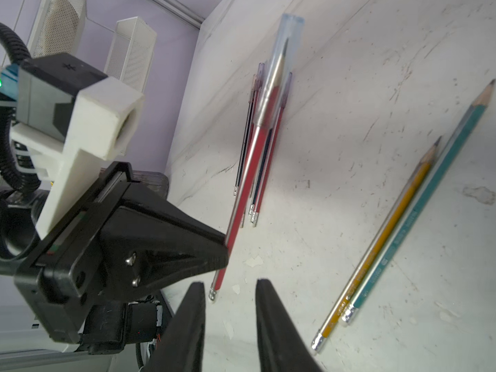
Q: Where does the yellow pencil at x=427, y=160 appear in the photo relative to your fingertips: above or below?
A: above
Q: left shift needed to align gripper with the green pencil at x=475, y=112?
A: no
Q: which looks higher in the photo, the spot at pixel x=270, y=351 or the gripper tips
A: the gripper tips
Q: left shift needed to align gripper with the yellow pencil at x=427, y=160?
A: no
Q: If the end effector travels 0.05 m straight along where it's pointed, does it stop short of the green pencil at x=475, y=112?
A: yes
